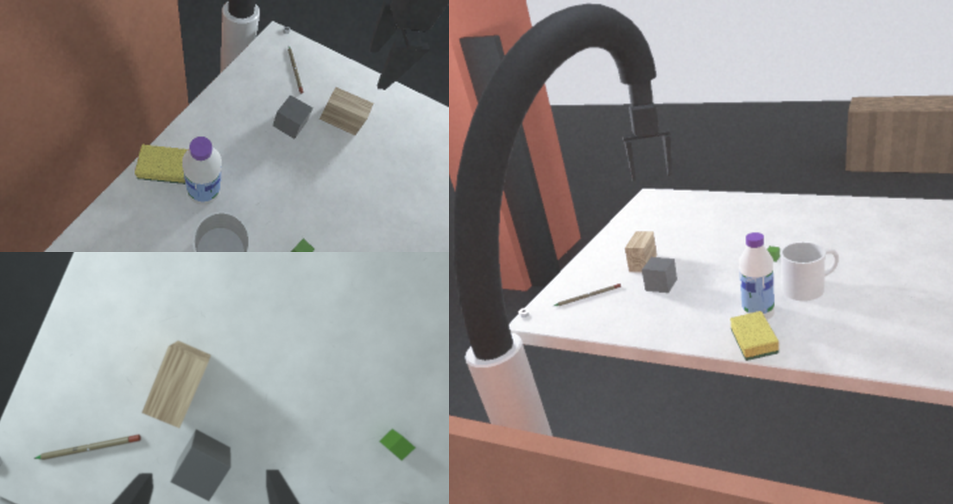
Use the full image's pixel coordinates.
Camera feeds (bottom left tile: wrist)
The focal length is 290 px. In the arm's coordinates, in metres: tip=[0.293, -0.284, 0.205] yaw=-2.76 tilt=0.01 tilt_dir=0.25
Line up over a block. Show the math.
Block: at (176, 383)
Where the gripper would land: (219, 388)
Gap right in the picture ≈ -0.040 m
Gap up in the picture ≈ 0.022 m
Picture right, in the arm's axes = (cos(yaw), sin(yaw)) = (cos(-2.76), sin(-2.76)) = (-0.928, -0.372)
Picture up, in the arm's axes = (-sin(yaw), cos(yaw)) = (0.372, -0.928)
Move = gap right · picture right + gap up · picture up = -0.040 · (-0.928, -0.372) + 0.022 · (0.372, -0.928) = (0.045, -0.006) m
Goal = tip + move = (0.293, -0.284) + (0.045, -0.006) = (0.338, -0.290) m
Distance to move = √(0.045² + (-0.006)²) = 0.045 m
Already lined up (within 0.02 m)? 0.045 ≥ 0.02, so no
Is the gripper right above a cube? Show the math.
Cube: at (202, 465)
Where the gripper would land: (219, 388)
Gap right in the picture ≈ -0.019 m
Gap up in the picture ≈ -0.072 m
Picture right, in the arm's axes = (cos(yaw), sin(yaw)) = (cos(-2.76), sin(-2.76)) = (-0.928, -0.372)
Picture up, in the arm's axes = (-sin(yaw), cos(yaw)) = (0.372, -0.928)
Move = gap right · picture right + gap up · picture up = -0.019 · (-0.928, -0.372) + (-0.072) · (0.372, -0.928) = (-0.009, 0.074) m
Goal = tip + move = (0.293, -0.284) + (-0.009, 0.074) = (0.284, -0.210) m
Distance to move = √((-0.009)² + 0.074²) = 0.075 m
Lined up (within 0.02 m)? 0.075 ≥ 0.02, so no
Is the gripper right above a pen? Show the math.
Pen: at (89, 447)
Where the gripper would land: (219, 388)
Gap right in the picture ≈ -0.160 m
Gap up in the picture ≈ -0.067 m
Picture right, in the arm's axes = (cos(yaw), sin(yaw)) = (cos(-2.76), sin(-2.76)) = (-0.928, -0.372)
Picture up, in the arm's axes = (-sin(yaw), cos(yaw)) = (0.372, -0.928)
Move = gap right · picture right + gap up · picture up = -0.160 · (-0.928, -0.372) + (-0.067) · (0.372, -0.928) = (0.124, 0.122) m
Goal = tip + move = (0.293, -0.284) + (0.124, 0.122) = (0.417, -0.162) m
Distance to move = √(0.124² + 0.122²) = 0.174 m
Lined up (within 0.02 m)? 0.174 ≥ 0.02, so no
